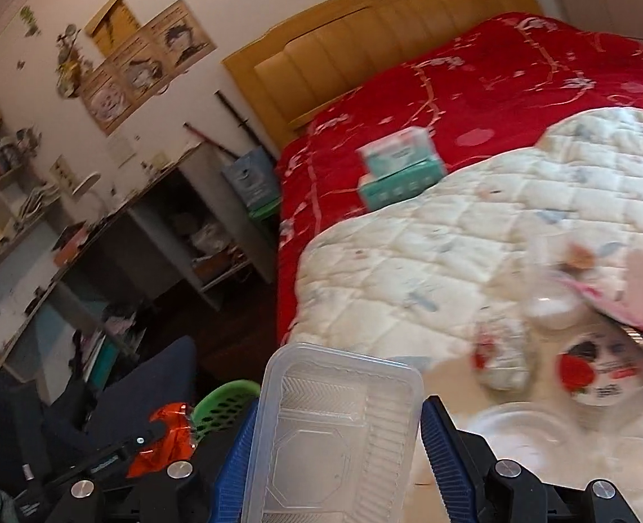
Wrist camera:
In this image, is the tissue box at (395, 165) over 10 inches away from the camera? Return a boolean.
True
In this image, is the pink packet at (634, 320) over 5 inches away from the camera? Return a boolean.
True
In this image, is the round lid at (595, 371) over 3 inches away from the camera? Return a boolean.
True
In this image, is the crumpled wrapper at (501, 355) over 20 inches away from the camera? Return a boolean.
False
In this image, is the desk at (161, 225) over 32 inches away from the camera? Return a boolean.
True
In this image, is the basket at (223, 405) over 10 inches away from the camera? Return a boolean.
True
